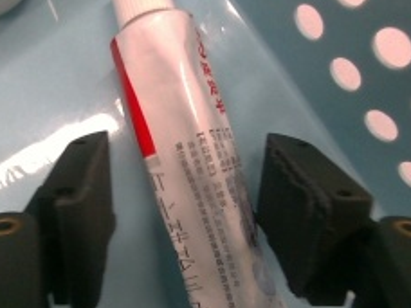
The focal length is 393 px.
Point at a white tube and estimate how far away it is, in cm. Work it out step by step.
Position in the image: (202, 220)
Edge pixels: (164, 220), (246, 193)
Size in pixels = sqrt((246 - 164)**2 + (220 - 193)**2) = 86 px
Real size ~ 2.0 cm
Depth = focal length * real size / size in pixels = 393 * 2.0 / 86 = 9.1 cm
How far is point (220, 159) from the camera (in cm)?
8.8
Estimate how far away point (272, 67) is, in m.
0.110
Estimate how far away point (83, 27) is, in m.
0.106
